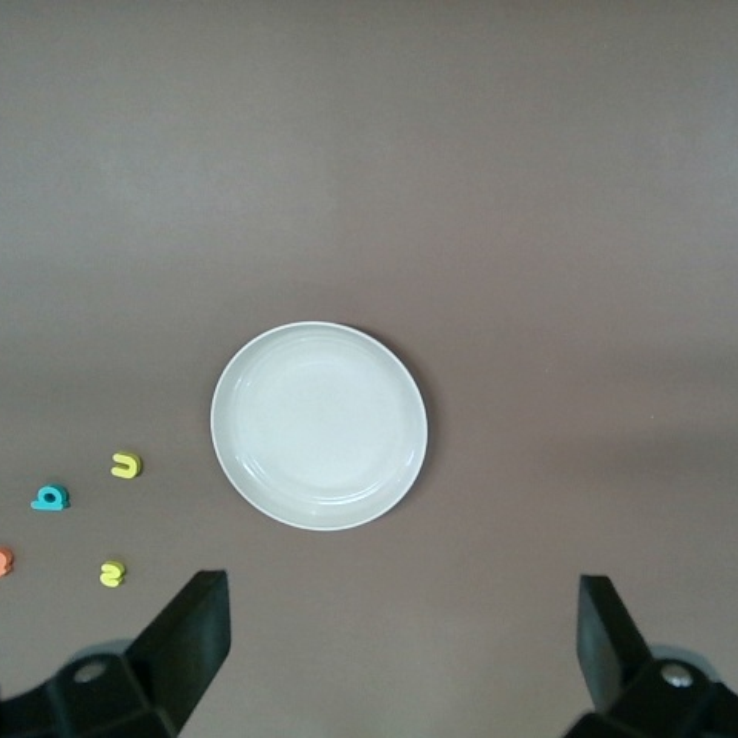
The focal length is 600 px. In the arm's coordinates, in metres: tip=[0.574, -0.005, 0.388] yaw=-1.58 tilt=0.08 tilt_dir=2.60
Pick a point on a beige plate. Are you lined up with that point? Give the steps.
Beige plate: pixel (319, 426)
Where the gripper would land: (449, 359)
Gap right in the image ≈ -0.123 m
Gap up in the image ≈ -0.063 m
Image right, in the arm's axes = (cos(yaw), sin(yaw)) = (cos(-1.58), sin(-1.58)) = (-0.009, -1.000)
Image up, in the arm's axes = (-sin(yaw), cos(yaw)) = (1.000, -0.009)
Move = gap right × image right + gap up × image up = -0.123 × (-0.009, -1.000) + (-0.063) × (1.000, -0.009) = (-0.062, 0.124) m
New position = tip + move = (0.574, -0.005) + (-0.062, 0.124) = (0.512, 0.119) m
Distance to move = √((-0.062)² + 0.124²) = 0.139 m
Lined up (within 0.02 m)? 0.139 ≥ 0.02, so no
